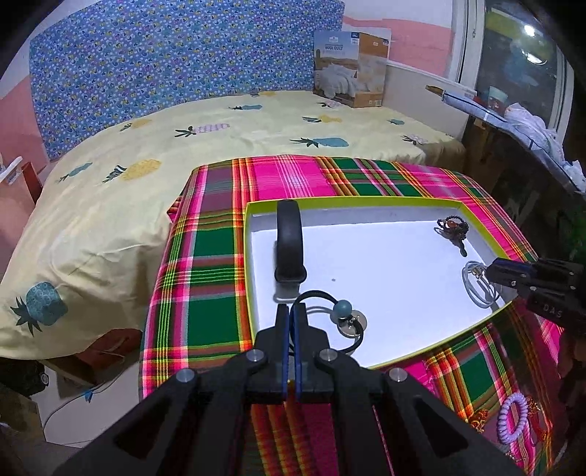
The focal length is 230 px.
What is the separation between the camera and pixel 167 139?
0.61 m

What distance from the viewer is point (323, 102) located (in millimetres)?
1110

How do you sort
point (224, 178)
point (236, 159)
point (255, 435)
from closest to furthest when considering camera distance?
point (255, 435)
point (224, 178)
point (236, 159)

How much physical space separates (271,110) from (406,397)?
109.3cm

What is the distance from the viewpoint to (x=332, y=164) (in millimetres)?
324

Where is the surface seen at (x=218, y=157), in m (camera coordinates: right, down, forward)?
(-0.171, -0.224, 0.488)

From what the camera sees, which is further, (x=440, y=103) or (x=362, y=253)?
(x=440, y=103)

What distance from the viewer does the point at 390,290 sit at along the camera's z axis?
0.17 m

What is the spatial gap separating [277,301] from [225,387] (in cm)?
10.4

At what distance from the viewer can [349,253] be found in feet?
0.66

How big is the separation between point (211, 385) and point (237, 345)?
0.258 ft

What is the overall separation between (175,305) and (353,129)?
85.2 cm

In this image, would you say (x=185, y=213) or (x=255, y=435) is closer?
(x=255, y=435)

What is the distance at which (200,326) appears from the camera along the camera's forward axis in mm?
144

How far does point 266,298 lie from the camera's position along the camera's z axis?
0.541ft

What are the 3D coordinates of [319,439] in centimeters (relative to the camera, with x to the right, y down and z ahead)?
(1.7, 11.2, 9.8)

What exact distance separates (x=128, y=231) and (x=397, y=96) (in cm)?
159.0

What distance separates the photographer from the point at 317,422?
0.348ft

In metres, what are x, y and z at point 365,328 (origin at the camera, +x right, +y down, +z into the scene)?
(0.055, 0.056, 0.151)

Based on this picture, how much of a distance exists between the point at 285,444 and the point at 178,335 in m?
0.10

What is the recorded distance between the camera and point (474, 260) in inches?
8.13

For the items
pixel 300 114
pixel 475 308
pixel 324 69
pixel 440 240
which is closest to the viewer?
pixel 475 308

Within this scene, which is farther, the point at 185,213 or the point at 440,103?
the point at 440,103
